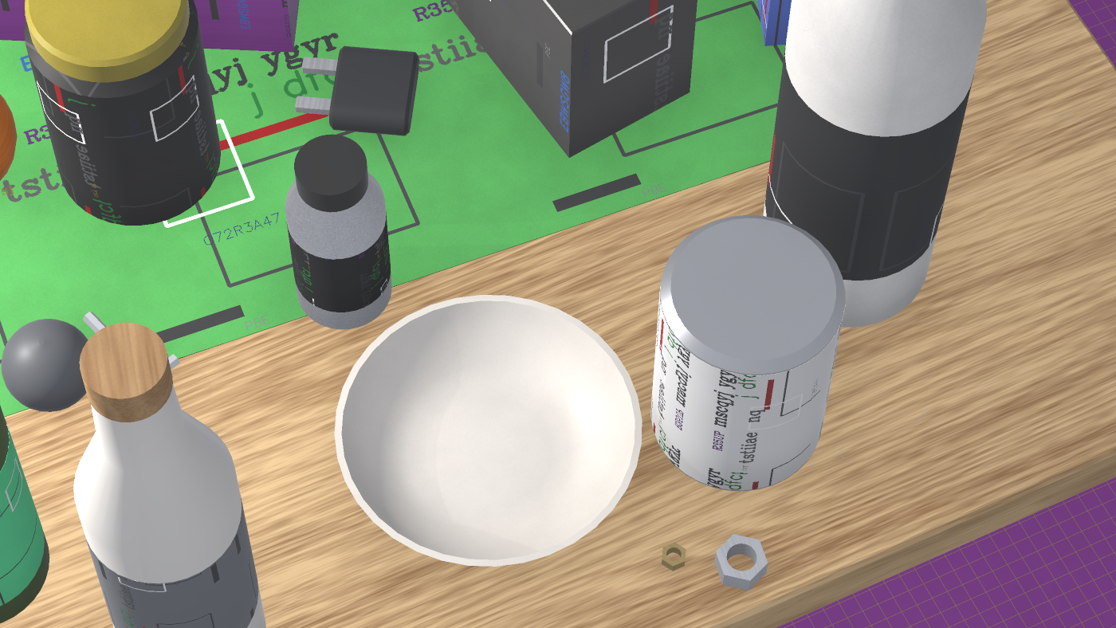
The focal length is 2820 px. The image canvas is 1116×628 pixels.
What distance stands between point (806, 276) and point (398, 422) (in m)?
0.196

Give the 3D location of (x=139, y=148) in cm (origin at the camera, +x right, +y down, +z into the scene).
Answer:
(-17.9, -7.1, 120.4)

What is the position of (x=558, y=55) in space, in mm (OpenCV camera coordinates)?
(0, -113, 1226)

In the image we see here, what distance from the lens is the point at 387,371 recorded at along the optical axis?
3.958ft

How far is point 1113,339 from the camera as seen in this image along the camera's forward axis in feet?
4.057

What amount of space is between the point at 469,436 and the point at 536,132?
16.2 centimetres

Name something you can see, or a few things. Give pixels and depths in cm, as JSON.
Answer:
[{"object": "nut", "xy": [742, 548], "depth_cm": 117.8}, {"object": "ball", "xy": [45, 365], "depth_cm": 118.3}]

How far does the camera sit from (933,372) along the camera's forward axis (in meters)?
1.228

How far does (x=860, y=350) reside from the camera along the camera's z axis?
4.045ft

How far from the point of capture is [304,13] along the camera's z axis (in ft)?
4.338

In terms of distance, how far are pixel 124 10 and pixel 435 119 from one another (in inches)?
7.08

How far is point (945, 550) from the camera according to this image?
1212 mm

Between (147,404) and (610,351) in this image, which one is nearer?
(147,404)

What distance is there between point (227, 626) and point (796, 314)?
255 mm

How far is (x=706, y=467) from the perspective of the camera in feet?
3.874

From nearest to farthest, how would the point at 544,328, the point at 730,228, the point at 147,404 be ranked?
the point at 147,404 → the point at 730,228 → the point at 544,328

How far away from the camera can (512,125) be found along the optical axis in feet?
4.235

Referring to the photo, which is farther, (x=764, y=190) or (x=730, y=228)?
(x=764, y=190)
